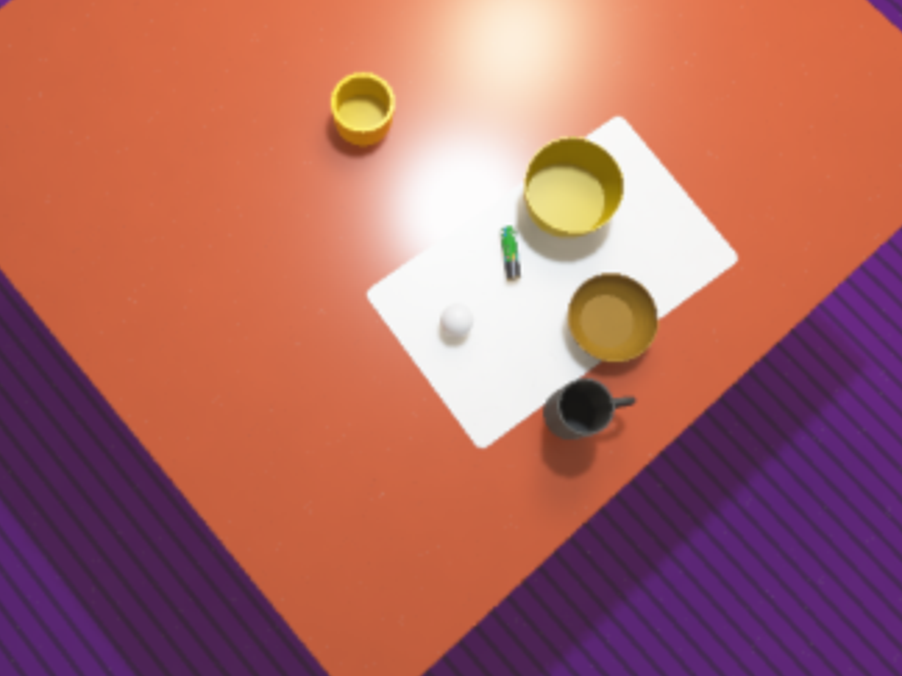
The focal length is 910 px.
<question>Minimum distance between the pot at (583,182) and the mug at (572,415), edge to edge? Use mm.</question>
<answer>187 mm.</answer>
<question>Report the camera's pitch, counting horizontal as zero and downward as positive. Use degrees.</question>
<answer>79°.</answer>
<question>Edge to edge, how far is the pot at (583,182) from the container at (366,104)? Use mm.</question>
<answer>190 mm.</answer>
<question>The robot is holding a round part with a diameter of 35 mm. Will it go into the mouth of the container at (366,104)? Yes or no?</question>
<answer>Yes.</answer>
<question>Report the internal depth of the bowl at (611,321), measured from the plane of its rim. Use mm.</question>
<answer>31 mm.</answer>
